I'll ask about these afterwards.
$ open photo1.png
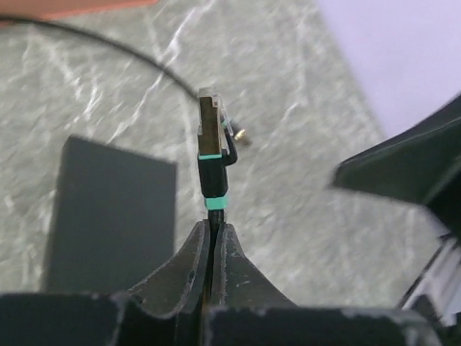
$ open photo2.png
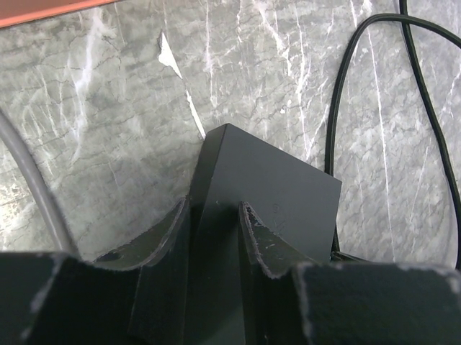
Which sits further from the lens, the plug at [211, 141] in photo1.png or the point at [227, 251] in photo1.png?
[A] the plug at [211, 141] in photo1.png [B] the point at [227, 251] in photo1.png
[A] the plug at [211, 141] in photo1.png
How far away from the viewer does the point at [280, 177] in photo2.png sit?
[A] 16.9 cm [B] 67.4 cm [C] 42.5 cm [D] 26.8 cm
[A] 16.9 cm
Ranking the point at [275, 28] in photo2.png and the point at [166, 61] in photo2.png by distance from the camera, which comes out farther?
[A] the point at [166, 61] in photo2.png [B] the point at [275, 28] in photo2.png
[B] the point at [275, 28] in photo2.png
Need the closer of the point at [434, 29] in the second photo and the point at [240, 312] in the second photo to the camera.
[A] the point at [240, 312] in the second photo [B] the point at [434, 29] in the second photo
[A] the point at [240, 312] in the second photo
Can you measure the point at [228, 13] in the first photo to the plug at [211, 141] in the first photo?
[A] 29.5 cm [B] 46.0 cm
[B] 46.0 cm
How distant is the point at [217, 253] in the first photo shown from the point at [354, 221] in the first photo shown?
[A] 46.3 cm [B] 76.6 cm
[A] 46.3 cm
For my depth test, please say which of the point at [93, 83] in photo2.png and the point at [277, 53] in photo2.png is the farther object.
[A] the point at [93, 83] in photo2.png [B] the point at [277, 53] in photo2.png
[B] the point at [277, 53] in photo2.png
